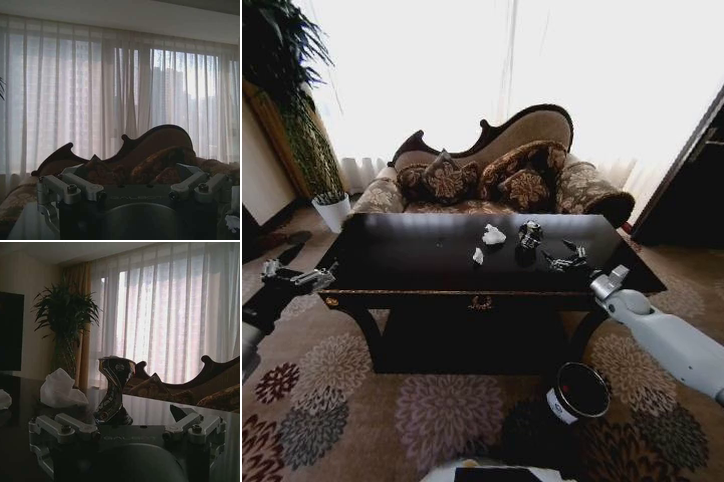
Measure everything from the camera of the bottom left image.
Question: Estimate depth: pixel 87,361.
Answer: Around 2.87 meters.

Question: Tell me the distance from the camera to the can seen at 114,389.
Answer: Around 0.25 meters.

Question: How much is the distance from the can seen at 114,389 to pixel 192,302?
Answer: Around 2.23 meters.

Question: If I drew a straight line from pixel 87,361 to pixel 110,350, how long would it be?
Answer: Around 0.39 meters.

Question: From the camera's point of view, which is nearer: pixel 123,308 or pixel 192,302?
Answer: Pixel 192,302.

Question: How far apart are pixel 123,308 and pixel 153,345 in real space, point to point?
Answer: Around 0.67 meters.

Question: Where along the depth axis is pixel 113,341, counting from the camera?
Answer: Around 2.72 meters.

